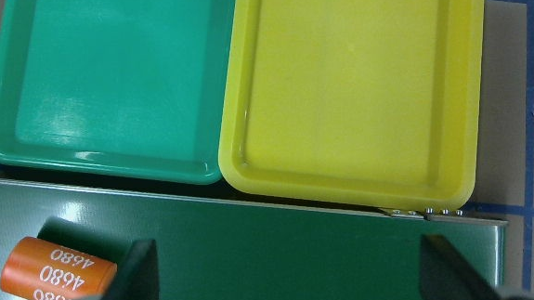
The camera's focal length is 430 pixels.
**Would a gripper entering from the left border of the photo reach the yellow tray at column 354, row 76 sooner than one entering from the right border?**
no

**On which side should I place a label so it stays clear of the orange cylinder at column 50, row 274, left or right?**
right

